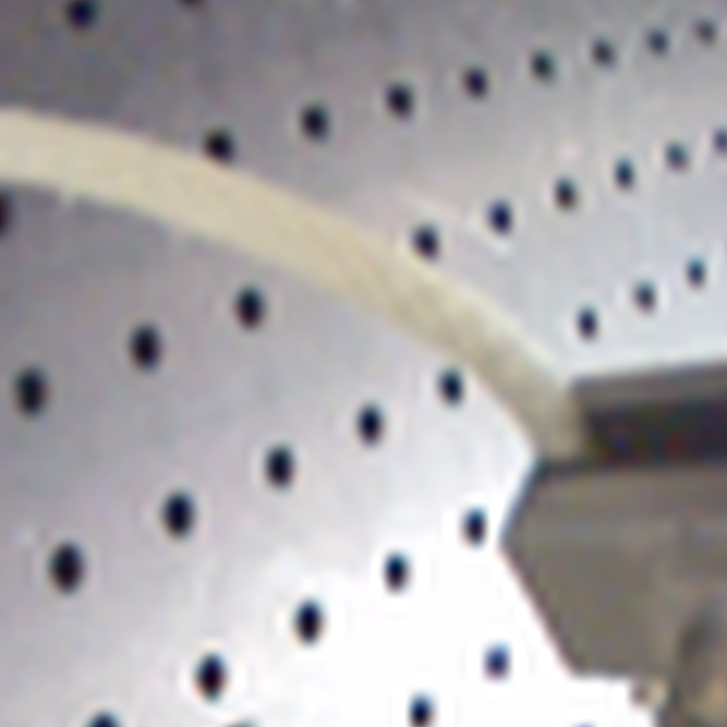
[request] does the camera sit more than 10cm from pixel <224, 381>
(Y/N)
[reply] Y
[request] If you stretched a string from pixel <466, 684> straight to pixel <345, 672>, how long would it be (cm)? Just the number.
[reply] 3.4
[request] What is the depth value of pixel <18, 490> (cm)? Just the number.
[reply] 21.4
